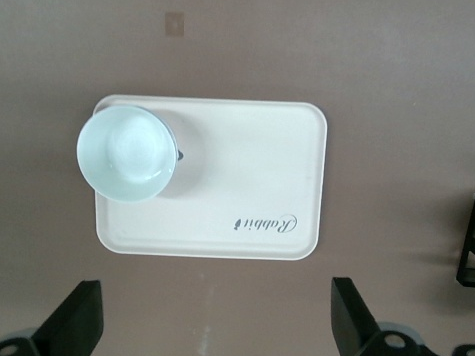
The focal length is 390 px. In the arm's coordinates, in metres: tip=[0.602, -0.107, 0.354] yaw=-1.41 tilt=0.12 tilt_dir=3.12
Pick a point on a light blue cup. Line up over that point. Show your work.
Light blue cup: at (127, 152)
Spot straight below the gripper: (240, 132)
Error right in the image: about -0.148 m
Error up in the image: about -0.022 m
Image right, in the arm's axes = (cos(yaw), sin(yaw)) = (cos(-1.41), sin(-1.41)) = (0.160, -0.987)
Image up, in the arm's axes = (-sin(yaw), cos(yaw)) = (0.987, 0.160)
Move = error right * image right + error up * image up = -0.148 * (0.160, -0.987) + (-0.022) * (0.987, 0.160) = (-0.045, 0.143) m
Target = tip + move = (0.602, -0.107) + (-0.045, 0.143) = (0.557, 0.036) m
Distance to move = sqrt((-0.045)^2 + 0.143^2) = 0.150 m
Lined up to begin with (within 0.02 m)? 0.150 >= 0.02, so no
